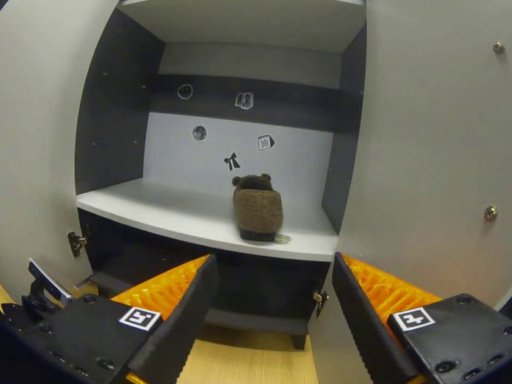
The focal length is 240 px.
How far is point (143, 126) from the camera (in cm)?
54.5
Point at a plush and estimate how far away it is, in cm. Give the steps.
Location: (257, 200)
Edge pixels: (235, 211), (282, 205)
Size in pixels = sqrt((282 - 235)^2 + (211 - 205)^2) = 47 px
Physical size: about 6.9 cm
Distance = focal length * physical size / size in pixels = 240 * 6.9 / 47 = 35.2 cm
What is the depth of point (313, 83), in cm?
55.0
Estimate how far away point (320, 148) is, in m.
0.570
